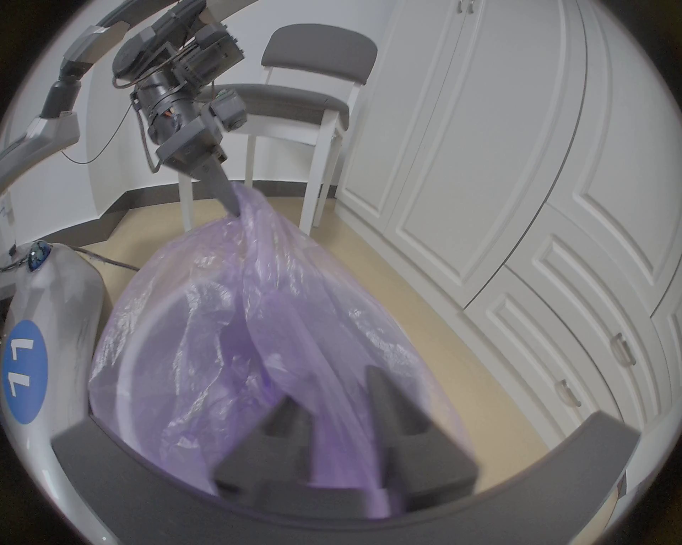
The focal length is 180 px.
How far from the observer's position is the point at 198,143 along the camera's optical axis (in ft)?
0.374

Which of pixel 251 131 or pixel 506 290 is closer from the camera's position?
pixel 251 131

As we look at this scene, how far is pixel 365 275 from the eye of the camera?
2.065 ft

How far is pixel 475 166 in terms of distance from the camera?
0.378 meters

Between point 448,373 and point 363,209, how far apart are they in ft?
2.231

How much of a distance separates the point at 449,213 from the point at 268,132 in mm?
503

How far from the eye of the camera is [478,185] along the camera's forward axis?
0.386 metres

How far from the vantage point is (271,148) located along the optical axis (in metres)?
0.789

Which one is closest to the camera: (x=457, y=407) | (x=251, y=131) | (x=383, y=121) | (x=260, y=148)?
(x=251, y=131)

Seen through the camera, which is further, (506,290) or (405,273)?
(405,273)

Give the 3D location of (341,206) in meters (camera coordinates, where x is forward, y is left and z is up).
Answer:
(0.919, -0.007, 0.345)

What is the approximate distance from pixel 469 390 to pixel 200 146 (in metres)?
0.674

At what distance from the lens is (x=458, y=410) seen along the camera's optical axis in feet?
1.048

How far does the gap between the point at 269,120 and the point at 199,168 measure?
8.97 inches

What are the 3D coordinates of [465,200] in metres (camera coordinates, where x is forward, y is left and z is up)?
(0.427, -0.344, 0.200)

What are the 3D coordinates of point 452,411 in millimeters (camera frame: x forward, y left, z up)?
(316, -254, -314)

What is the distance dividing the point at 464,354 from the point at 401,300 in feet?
0.859

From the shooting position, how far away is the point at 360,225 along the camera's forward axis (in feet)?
2.695

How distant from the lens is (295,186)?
98.5cm

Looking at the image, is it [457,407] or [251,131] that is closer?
[251,131]

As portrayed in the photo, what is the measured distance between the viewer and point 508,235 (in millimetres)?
348

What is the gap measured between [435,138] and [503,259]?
40.4cm

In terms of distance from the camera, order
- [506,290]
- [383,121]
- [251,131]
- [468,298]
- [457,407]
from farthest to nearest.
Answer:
[383,121]
[468,298]
[506,290]
[457,407]
[251,131]
